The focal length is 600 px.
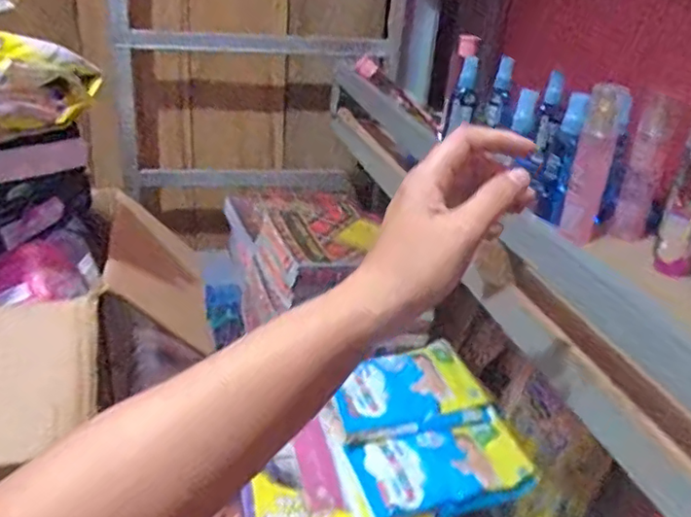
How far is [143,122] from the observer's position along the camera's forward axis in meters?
1.103

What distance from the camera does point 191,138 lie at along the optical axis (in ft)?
3.789

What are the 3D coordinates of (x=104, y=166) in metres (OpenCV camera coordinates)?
(-0.460, -0.176, 1.144)

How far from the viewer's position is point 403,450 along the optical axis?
2.510 ft

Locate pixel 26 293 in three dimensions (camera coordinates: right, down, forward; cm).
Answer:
(-27.9, 3.1, 52.5)

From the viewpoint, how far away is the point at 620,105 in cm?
61.6

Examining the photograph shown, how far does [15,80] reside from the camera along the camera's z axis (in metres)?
0.464

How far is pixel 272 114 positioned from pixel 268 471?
695mm

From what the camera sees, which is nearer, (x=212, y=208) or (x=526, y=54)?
(x=526, y=54)

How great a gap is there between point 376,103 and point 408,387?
0.402 metres

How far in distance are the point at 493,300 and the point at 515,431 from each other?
29.5 centimetres

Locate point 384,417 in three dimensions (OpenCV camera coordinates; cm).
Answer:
(5.2, 20.9, 78.9)

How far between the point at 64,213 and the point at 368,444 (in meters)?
0.456

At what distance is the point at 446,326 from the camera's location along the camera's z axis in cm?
91.2

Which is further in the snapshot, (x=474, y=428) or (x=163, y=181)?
(x=163, y=181)

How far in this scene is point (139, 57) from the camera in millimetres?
1055

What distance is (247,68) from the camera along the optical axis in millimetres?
1130

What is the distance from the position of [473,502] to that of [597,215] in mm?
369

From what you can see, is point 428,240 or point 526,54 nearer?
point 428,240

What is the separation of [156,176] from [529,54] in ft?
2.289

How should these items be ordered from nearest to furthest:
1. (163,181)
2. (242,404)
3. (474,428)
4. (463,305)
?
(242,404), (474,428), (463,305), (163,181)

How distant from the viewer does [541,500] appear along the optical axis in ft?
2.504

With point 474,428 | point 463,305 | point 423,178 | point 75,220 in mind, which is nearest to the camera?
point 423,178
